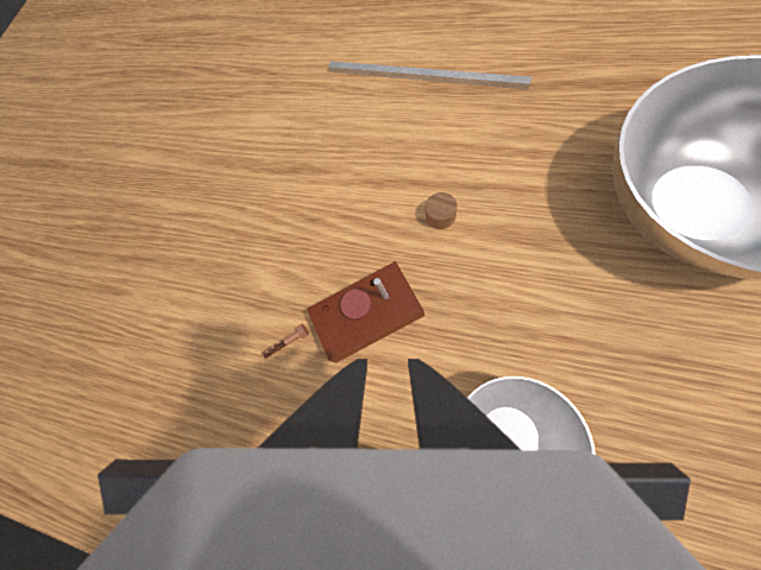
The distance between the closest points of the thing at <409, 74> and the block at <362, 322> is 245 millimeters.
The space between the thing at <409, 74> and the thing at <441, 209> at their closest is 161 millimeters.
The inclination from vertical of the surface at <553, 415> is 32 deg.
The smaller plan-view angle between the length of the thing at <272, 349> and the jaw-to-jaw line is 31 deg.
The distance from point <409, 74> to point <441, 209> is 202 millimeters.
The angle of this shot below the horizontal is 70 deg.
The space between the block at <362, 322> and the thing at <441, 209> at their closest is 57 millimeters.
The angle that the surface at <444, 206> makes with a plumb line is 90 deg.
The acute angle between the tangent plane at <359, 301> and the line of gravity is 90 deg.
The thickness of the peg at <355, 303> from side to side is 28 millimeters.
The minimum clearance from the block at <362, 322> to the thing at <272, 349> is 13 millimeters.
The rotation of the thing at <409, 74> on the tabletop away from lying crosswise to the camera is 18 deg.
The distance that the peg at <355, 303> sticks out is 7 millimeters.
